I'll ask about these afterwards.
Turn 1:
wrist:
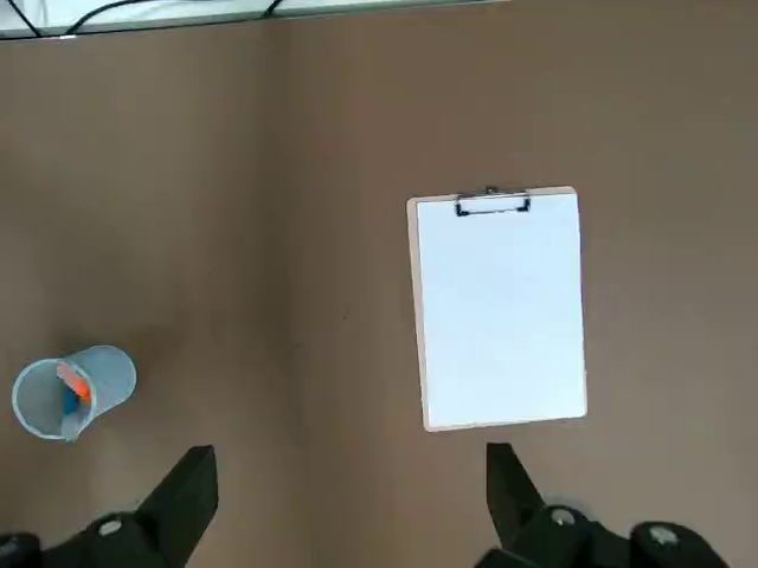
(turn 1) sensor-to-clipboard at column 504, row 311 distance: 602 millimetres
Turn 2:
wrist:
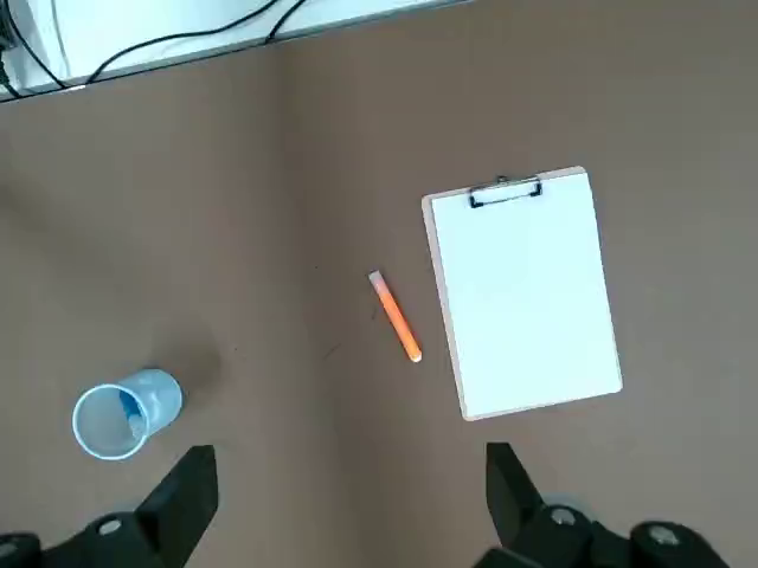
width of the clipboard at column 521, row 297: 220 millimetres
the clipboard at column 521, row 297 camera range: 612 millimetres
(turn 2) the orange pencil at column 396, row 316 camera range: 612 millimetres
